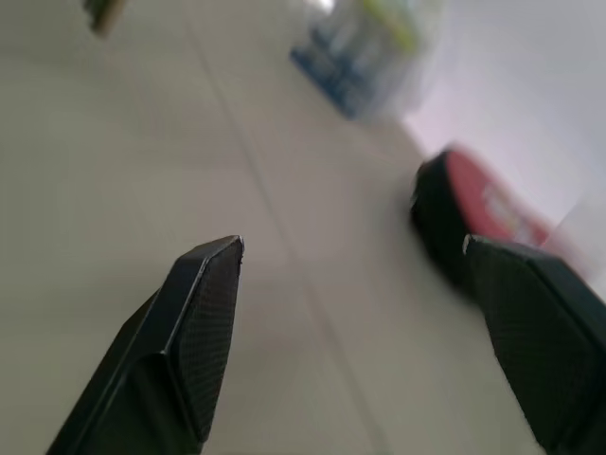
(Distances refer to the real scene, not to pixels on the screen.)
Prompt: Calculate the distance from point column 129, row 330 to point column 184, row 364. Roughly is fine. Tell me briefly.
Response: approx 0.01 metres

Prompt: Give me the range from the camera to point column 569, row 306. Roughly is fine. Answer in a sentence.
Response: The camera is 0.06 metres from point column 569, row 306.

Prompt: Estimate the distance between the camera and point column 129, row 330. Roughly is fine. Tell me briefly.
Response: Roughly 0.06 metres.

